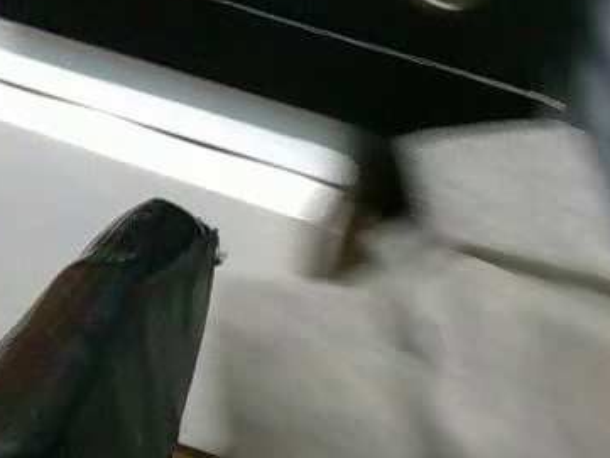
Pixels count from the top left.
Work out how far point (137, 443) is from the camera's viewpoint. Report lengths in centimetres. Roughly is fine.
around 8 centimeters

Point (174, 239) and point (470, 43): which of them is farther from the lens?
point (470, 43)

Can you tell how far point (4, 164) is from the camera in centimetres? Roughly is fine.
around 28 centimeters

Estimate the camera's range to point (159, 222). Report lengths in centimetres. Roughly is fine.
around 9 centimeters

Camera distance of point (71, 305) in centimetres? Roughly is fine.
around 7 centimeters

